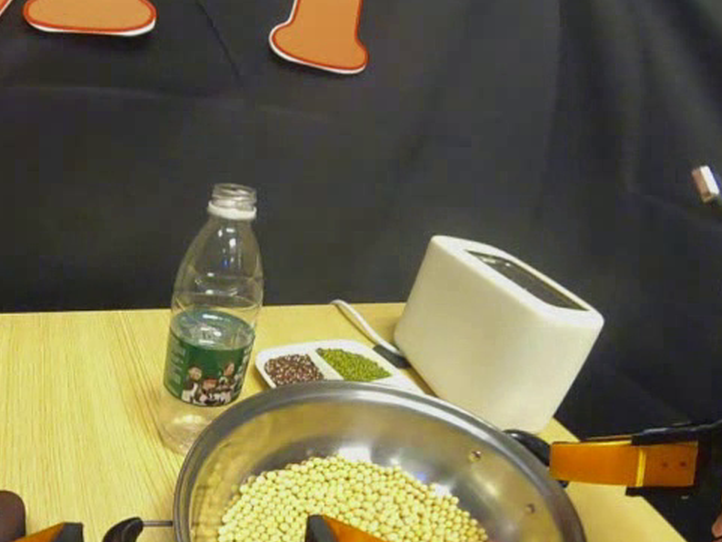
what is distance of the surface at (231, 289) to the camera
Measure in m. 0.322 m
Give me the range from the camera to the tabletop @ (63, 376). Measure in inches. 15.1 in
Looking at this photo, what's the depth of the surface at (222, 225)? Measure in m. 0.314 m
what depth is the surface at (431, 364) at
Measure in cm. 55.7 cm
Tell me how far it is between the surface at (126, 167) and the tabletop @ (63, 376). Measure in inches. 11.8 in
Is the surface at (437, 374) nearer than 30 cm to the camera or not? no
